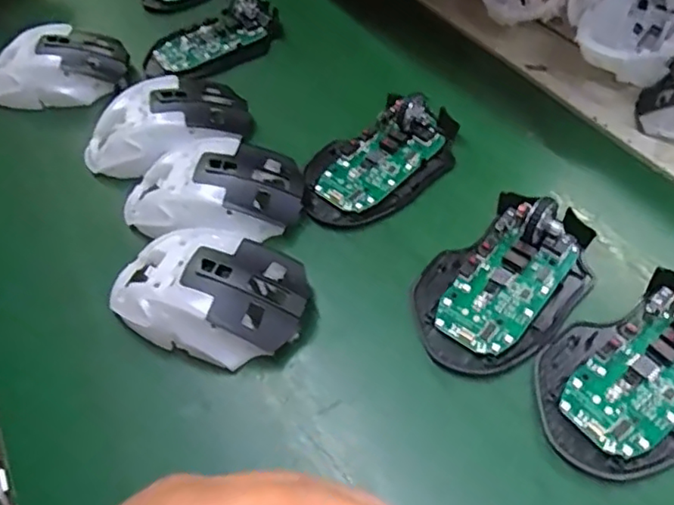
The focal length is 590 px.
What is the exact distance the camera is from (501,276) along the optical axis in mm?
314

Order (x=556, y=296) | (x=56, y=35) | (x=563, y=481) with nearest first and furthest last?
(x=563, y=481)
(x=556, y=296)
(x=56, y=35)

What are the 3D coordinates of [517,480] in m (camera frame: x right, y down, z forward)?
(0.079, 0.100, 0.257)

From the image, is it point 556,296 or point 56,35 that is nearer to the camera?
point 556,296

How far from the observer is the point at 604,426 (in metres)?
0.26

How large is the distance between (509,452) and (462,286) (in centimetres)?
8.8

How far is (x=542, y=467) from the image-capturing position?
0.26 metres

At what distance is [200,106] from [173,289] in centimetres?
14.5

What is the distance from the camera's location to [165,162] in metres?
0.37

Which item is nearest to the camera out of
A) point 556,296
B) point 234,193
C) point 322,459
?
point 322,459

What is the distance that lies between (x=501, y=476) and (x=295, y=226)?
0.598 ft

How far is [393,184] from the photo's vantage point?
36.7cm

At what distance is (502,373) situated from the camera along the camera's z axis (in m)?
0.29

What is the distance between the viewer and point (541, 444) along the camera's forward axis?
26.4 cm

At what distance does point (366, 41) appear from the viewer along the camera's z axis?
0.55 meters

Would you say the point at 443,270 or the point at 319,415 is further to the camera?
the point at 443,270

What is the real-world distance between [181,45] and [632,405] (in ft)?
1.34

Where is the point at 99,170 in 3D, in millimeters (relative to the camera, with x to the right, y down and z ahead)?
(-159, -55, 405)

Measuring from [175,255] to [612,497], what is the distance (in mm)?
240

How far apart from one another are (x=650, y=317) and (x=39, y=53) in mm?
452

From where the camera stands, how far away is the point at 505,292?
0.31m

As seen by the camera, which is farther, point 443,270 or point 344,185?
point 344,185

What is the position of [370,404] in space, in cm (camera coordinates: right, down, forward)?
(1.6, 7.4, 28.7)
